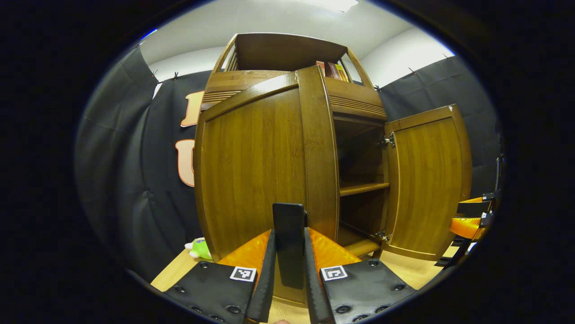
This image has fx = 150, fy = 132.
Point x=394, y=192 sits 0.349 m from the camera.
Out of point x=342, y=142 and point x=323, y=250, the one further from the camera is point x=342, y=142.
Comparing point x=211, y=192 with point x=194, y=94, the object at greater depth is point x=194, y=94.
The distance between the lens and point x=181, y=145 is 0.745 m.
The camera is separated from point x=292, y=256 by 0.099 m.
